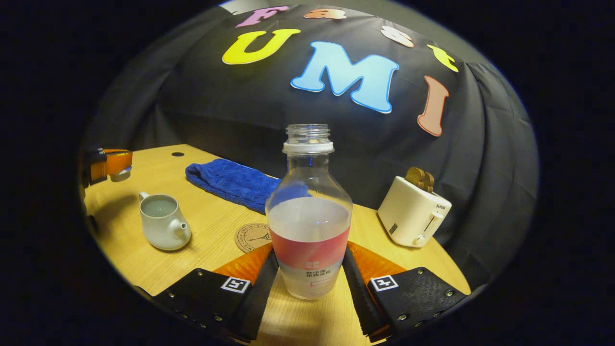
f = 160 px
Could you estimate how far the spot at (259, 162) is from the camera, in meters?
~0.549 m
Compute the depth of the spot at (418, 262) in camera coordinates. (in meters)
~0.236 m
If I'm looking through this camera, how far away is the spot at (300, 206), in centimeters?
~8.0 cm
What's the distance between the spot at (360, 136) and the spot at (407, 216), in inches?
~12.4 in
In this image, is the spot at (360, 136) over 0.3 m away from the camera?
yes
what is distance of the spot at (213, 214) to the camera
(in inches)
~10.2 in
